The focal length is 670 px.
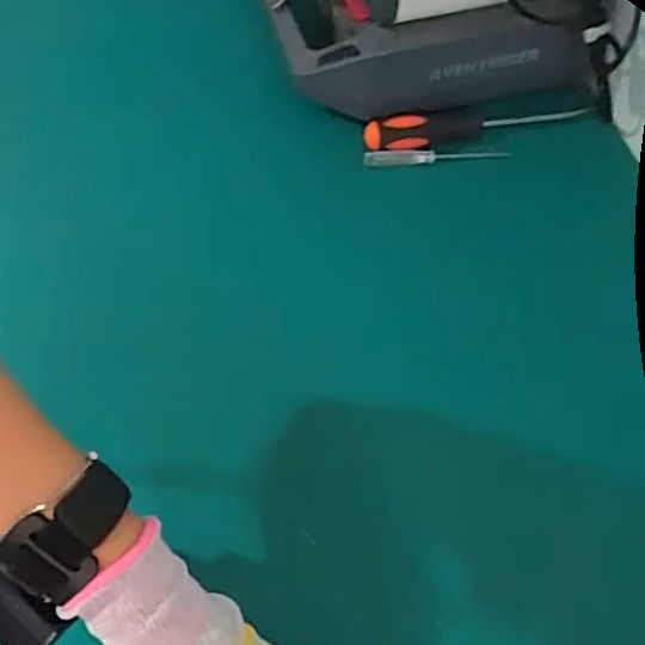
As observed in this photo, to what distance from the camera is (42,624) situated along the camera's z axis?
0.964ft

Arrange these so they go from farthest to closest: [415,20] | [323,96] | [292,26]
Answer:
1. [292,26]
2. [323,96]
3. [415,20]

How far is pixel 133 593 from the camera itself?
264 mm

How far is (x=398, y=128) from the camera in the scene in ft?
1.70

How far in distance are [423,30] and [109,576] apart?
41.0cm

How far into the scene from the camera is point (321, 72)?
19.92 inches

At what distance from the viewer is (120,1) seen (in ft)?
2.19

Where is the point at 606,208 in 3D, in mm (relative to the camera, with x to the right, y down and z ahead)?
(241, -97, 573)

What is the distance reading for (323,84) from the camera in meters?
0.52

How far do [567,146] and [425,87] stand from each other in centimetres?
13.7

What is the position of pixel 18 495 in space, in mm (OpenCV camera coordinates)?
(-119, 67, 263)

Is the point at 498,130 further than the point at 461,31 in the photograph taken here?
Yes

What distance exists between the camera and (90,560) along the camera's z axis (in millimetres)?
264

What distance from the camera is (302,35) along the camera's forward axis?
0.60 metres

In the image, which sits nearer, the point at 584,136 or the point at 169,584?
the point at 169,584

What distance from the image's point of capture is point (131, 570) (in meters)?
0.27

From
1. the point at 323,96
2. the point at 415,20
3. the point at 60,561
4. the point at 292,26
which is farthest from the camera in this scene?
the point at 292,26

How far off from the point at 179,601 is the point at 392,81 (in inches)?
15.31

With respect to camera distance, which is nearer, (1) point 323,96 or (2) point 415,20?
(2) point 415,20

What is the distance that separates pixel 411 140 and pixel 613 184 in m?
0.18

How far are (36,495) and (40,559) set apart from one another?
0.081 feet

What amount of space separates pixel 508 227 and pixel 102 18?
1.516 feet

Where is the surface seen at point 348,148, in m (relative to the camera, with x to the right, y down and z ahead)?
(0.022, -0.152, 0.589)
